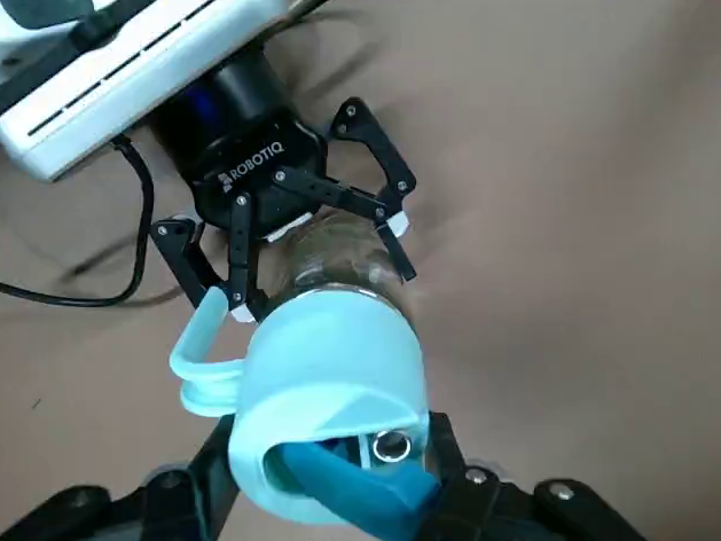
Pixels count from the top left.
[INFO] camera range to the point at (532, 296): 33.6 centimetres
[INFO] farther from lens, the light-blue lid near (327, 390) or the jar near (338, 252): the jar
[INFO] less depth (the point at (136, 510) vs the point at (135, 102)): the point at (136, 510)
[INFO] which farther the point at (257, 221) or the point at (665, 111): the point at (665, 111)
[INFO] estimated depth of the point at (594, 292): 33.7 centimetres
